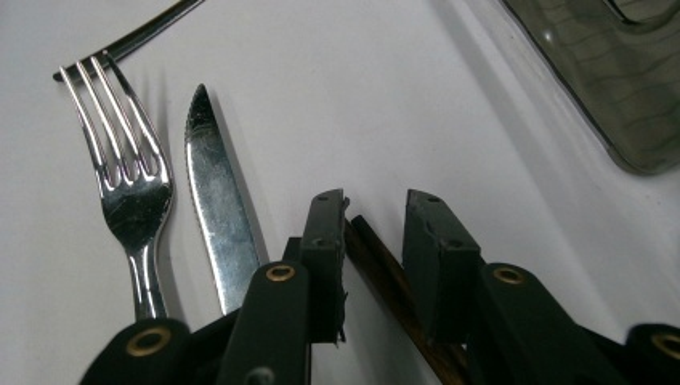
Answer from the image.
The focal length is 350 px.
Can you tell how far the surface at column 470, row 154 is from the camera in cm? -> about 12.1 centimeters
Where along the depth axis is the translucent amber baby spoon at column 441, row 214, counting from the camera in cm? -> I can't see the translucent amber baby spoon here.
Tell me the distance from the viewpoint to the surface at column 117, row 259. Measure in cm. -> about 10.8 centimeters
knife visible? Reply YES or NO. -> YES
